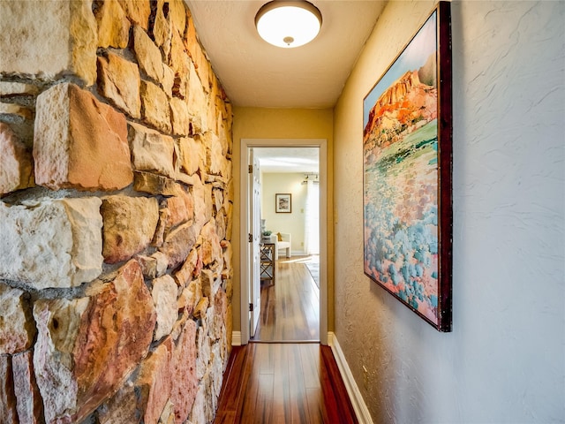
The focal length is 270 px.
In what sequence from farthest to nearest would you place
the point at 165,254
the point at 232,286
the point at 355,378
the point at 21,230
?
the point at 232,286 > the point at 355,378 > the point at 165,254 > the point at 21,230

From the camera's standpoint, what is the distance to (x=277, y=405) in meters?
1.87

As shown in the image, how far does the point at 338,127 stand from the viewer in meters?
2.41

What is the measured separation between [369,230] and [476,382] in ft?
2.75

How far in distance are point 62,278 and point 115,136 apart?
1.28 ft

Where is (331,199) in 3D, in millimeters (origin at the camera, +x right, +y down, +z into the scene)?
(488, -127, 2648)

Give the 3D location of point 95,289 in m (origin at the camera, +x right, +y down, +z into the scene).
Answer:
(-0.46, 0.19, 0.65)

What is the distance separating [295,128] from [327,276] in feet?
4.95

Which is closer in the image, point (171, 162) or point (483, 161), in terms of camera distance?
point (483, 161)

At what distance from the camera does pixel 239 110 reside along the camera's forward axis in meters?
2.62

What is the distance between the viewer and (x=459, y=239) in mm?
786

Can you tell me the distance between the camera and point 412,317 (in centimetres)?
107

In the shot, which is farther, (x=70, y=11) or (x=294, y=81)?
(x=294, y=81)

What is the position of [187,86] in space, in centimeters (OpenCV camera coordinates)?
(-47, -63, 133)

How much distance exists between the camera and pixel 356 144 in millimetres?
1816

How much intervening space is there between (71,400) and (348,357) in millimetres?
1912

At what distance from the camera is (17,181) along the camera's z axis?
1.94 ft

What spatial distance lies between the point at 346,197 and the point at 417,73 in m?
1.21

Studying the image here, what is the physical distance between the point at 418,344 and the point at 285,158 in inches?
195

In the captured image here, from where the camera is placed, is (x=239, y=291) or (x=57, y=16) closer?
(x=57, y=16)

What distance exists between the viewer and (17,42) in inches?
24.0

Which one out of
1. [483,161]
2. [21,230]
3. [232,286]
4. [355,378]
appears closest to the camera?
[21,230]

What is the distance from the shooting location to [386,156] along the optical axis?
1241 mm
